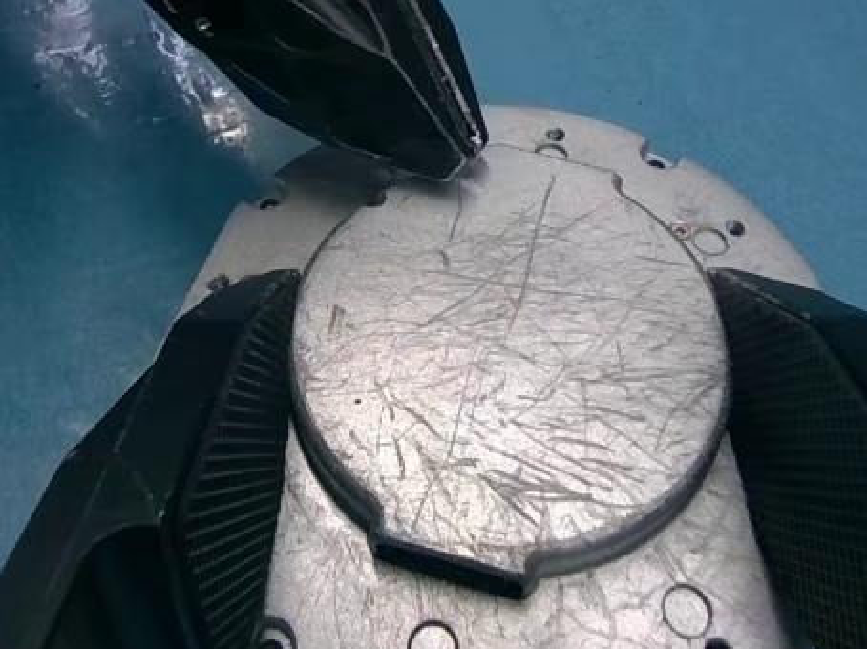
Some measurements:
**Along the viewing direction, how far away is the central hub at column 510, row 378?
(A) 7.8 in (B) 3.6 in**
(B) 3.6 in

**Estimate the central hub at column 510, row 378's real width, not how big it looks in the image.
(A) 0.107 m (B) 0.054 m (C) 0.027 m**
(B) 0.054 m

